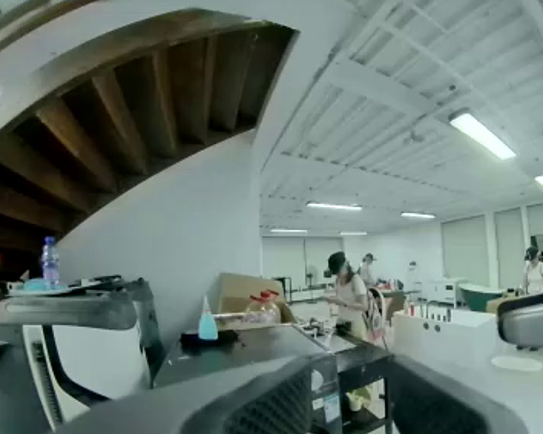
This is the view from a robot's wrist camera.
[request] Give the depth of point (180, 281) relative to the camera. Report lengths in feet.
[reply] About 6.4 ft
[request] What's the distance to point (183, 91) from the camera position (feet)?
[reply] About 4.8 ft
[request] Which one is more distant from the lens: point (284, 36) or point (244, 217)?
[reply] Point (244, 217)
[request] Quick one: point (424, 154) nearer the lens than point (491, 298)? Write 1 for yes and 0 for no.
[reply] 1
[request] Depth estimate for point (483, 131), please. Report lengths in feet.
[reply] About 4.5 ft
